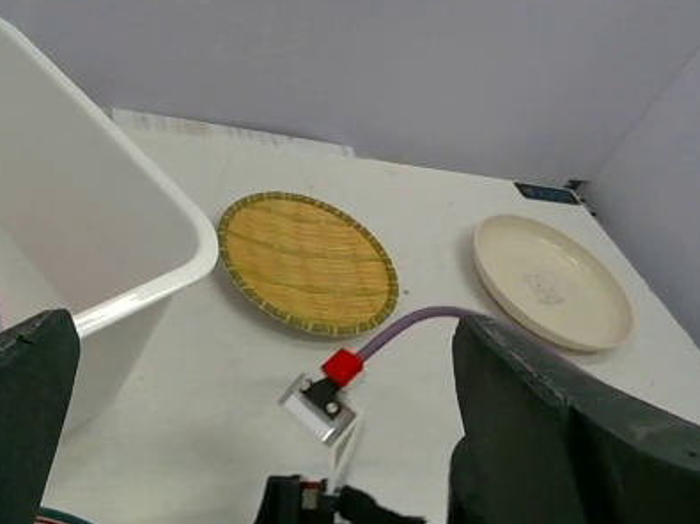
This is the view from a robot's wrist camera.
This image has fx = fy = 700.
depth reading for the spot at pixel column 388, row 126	87.7 centimetres.
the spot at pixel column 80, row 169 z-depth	43.2 centimetres.
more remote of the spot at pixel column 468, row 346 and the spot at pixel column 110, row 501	The spot at pixel column 110, row 501.
